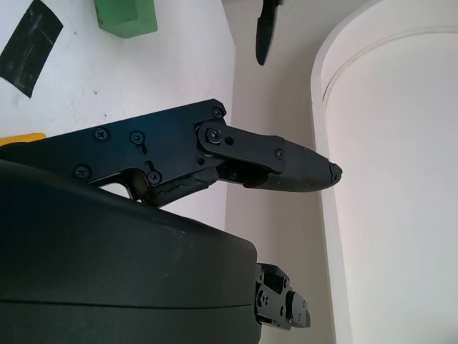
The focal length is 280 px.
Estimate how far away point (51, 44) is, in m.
0.241
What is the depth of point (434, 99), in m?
0.834
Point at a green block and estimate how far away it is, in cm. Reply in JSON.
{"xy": [124, 18], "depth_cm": 29.6}
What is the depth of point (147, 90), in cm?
39.4
